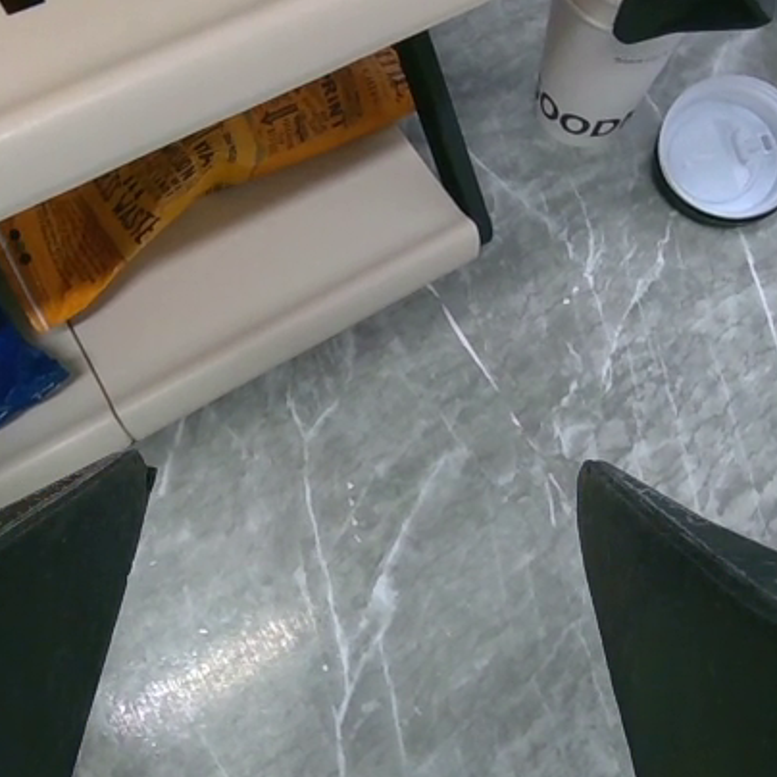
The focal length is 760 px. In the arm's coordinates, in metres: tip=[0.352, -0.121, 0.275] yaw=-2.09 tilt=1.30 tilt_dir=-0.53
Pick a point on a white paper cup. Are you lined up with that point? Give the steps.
White paper cup: at (597, 77)
Spot straight below the gripper: (359, 626)
Offset right in the picture ≈ 0.131 m
Offset up in the picture ≈ 0.298 m
Picture right, in the arm's axes = (cos(yaw), sin(yaw)) = (cos(-2.09), sin(-2.09)) = (-0.496, -0.868)
Picture up, in the arm's axes = (-sin(yaw), cos(yaw)) = (0.868, -0.496)
Move = offset right · picture right + offset up · picture up = 0.131 · (-0.496, -0.868) + 0.298 · (0.868, -0.496) = (0.194, -0.262) m
Target = tip + move = (0.352, -0.121) + (0.194, -0.262) = (0.546, -0.383) m
Length of the move = √(0.194² + (-0.262)²) = 0.326 m
Lined up (within 0.02 m)? 0.326 ≥ 0.02, so no
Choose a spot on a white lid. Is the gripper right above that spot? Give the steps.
White lid: at (733, 139)
Spot straight below the gripper: (359, 626)
Offset right in the picture ≈ 0.234 m
Offset up in the picture ≈ 0.298 m
Picture right, in the arm's axes = (cos(yaw), sin(yaw)) = (cos(-2.09), sin(-2.09)) = (-0.496, -0.868)
Picture up, in the arm's axes = (-sin(yaw), cos(yaw)) = (0.868, -0.496)
Move = offset right · picture right + offset up · picture up = 0.234 · (-0.496, -0.868) + 0.298 · (0.868, -0.496) = (0.143, -0.351) m
Target = tip + move = (0.352, -0.121) + (0.143, -0.351) = (0.495, -0.472) m
Length of the move = √(0.143² + (-0.351)²) = 0.379 m
Lined up (within 0.02 m)? 0.379 ≥ 0.02, so no
